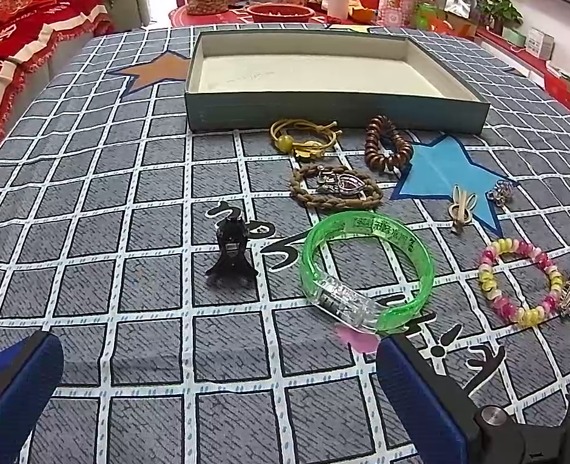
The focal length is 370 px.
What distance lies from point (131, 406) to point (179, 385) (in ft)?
0.078

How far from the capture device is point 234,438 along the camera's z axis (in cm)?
13.7

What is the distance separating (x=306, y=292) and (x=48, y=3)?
2262 millimetres

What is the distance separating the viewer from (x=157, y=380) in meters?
0.152

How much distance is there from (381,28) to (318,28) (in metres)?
0.126

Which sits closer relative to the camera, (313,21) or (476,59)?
(476,59)

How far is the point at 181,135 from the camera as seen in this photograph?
300mm

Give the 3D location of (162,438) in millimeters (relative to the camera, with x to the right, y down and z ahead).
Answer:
(-47, 87, 133)

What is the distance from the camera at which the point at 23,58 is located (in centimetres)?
97.1

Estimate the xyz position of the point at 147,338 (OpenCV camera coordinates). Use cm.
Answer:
(-6.5, 5.2, 16.7)

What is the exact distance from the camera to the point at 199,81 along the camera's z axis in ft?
1.251

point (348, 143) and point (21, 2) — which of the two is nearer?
point (348, 143)

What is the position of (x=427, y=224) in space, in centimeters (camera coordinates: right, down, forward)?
(9.6, -0.5, 23.8)

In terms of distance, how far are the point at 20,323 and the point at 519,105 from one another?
583 mm

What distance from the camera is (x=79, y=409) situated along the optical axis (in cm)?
13.6

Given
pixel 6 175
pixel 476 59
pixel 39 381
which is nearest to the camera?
pixel 39 381

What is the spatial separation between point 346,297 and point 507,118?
35.8 centimetres

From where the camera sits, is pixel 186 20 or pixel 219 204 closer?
pixel 219 204

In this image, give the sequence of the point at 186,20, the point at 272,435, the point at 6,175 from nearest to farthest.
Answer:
the point at 272,435
the point at 6,175
the point at 186,20

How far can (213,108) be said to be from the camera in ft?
0.964

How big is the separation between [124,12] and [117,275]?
261.4 cm

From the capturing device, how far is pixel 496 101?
0.418 meters

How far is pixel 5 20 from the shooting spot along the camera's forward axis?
1426mm
